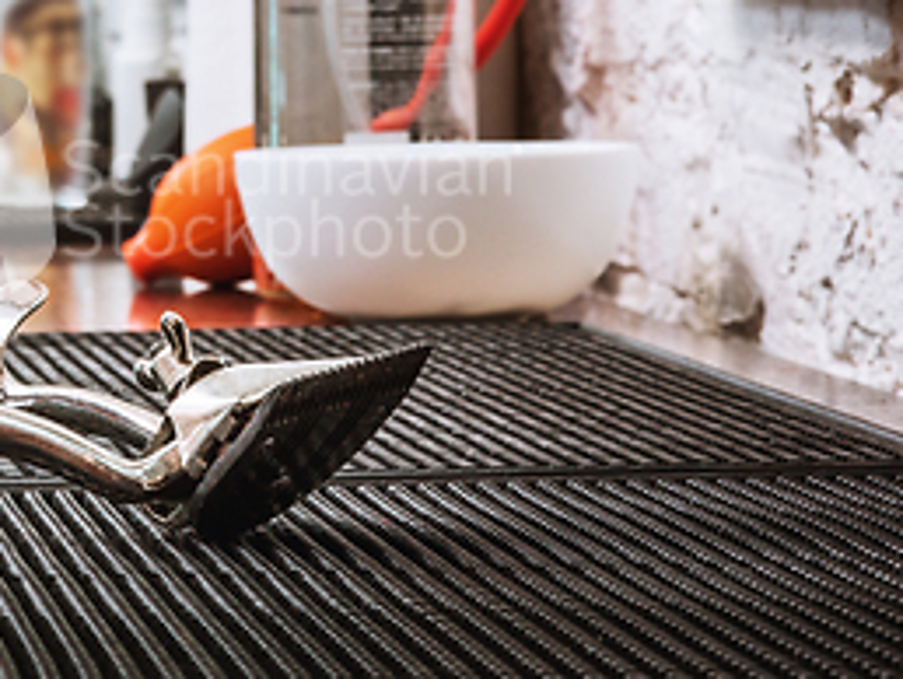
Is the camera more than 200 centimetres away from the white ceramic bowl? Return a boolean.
false
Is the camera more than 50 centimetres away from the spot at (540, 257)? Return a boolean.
true
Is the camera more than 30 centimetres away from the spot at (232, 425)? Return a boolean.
true
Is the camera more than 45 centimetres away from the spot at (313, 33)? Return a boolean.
true
